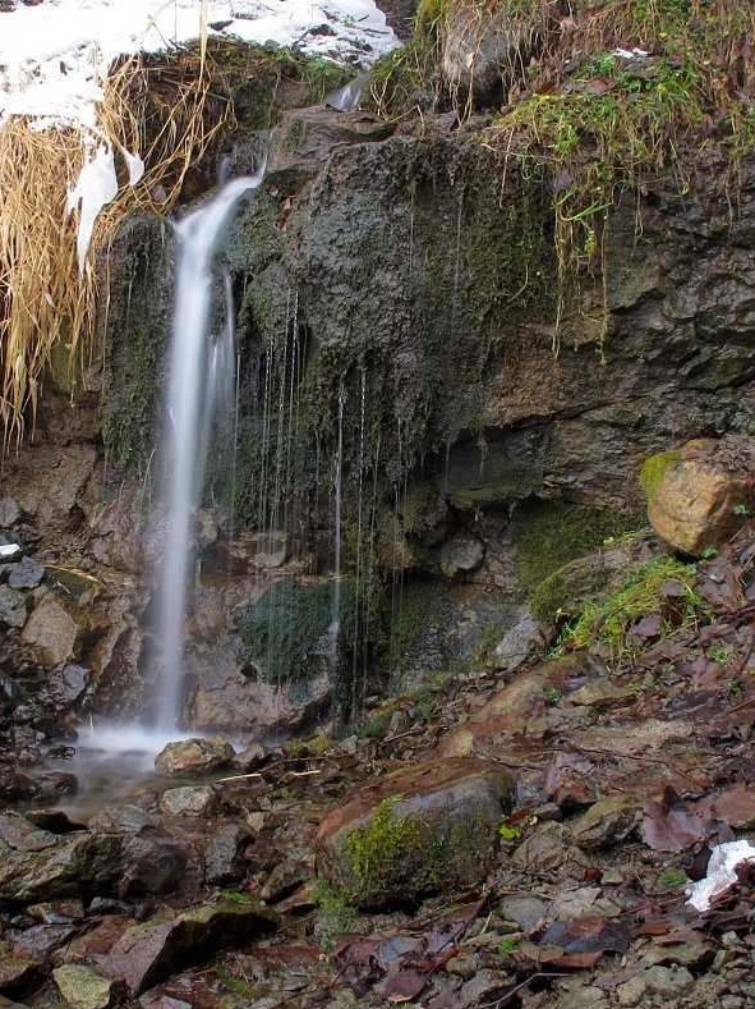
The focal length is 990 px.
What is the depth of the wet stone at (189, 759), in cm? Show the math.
Endpoints: (154, 758), (234, 758)
Actual span ≈ 35.9 cm
Span in pixels = 234 − 154 = 80 px
Depth = focal length × actual span / span in pixels = 990 × 35.9 / 80 = 444.3 cm
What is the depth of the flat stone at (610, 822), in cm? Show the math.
Endpoints: (581, 848), (636, 797)
Actual span ≈ 20.8 cm
Span in pixels = √((636 − 581)² + (848 − 797)²) = 75 px
Depth = focal length × actual span / span in pixels = 990 × 20.8 / 75 = 274.6 cm
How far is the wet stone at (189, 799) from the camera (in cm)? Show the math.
Endpoints: (159, 801), (218, 801)
Actual span ≈ 23.4 cm
Span in pixels = 218 − 159 = 59 px
Depth = focal length × actual span / span in pixels = 990 × 23.4 / 59 = 392.6 cm
